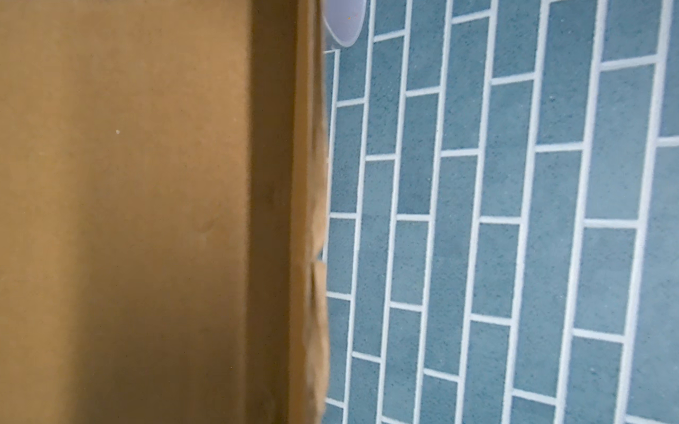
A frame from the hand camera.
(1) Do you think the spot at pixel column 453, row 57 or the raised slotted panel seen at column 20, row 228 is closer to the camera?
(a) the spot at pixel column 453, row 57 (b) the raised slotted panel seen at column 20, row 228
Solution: b
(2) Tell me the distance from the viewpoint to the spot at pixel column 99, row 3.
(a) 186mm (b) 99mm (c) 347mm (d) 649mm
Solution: b
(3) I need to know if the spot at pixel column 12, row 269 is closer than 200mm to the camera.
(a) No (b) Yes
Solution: b
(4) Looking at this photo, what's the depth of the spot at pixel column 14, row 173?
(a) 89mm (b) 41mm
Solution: a
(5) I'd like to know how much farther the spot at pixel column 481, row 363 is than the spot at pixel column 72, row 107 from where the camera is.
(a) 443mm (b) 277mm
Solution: b
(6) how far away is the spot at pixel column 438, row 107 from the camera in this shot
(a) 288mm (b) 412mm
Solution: b
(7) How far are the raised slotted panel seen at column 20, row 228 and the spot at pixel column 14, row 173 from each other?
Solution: 14mm
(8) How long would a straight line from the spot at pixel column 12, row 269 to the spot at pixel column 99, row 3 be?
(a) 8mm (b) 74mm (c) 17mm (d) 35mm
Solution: b
